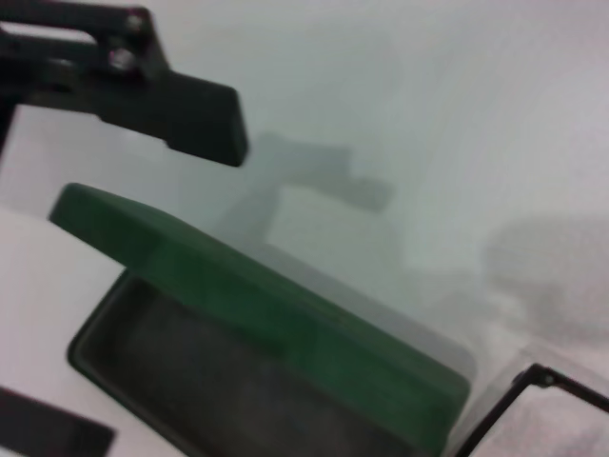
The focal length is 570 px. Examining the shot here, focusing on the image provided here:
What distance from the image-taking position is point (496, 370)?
0.804 ft

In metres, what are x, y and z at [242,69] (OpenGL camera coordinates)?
(-0.039, 0.091, -0.327)

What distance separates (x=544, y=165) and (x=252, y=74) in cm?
16.2

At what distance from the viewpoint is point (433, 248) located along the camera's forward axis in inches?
10.68

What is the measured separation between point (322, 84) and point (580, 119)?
13.2cm

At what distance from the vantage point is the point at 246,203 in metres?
0.299

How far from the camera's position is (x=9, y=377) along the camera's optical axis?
288 millimetres

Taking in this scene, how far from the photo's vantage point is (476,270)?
263 mm

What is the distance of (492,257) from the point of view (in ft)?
0.866

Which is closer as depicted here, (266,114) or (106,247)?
(106,247)

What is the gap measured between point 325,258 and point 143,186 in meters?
0.111

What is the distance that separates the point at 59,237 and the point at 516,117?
0.806 feet

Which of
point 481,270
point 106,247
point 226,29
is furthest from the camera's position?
point 226,29

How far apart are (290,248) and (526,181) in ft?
0.384

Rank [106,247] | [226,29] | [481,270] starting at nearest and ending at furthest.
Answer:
[106,247]
[481,270]
[226,29]

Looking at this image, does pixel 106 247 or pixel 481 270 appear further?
pixel 481 270

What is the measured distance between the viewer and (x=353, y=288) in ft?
0.890

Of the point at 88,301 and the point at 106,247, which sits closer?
the point at 106,247

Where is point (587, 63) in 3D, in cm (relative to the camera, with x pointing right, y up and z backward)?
(13.7, 8.3, -28.9)

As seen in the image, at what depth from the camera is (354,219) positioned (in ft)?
0.933

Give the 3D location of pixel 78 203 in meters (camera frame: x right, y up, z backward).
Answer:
(-0.084, 0.010, -0.210)

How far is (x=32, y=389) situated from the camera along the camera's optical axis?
283 mm
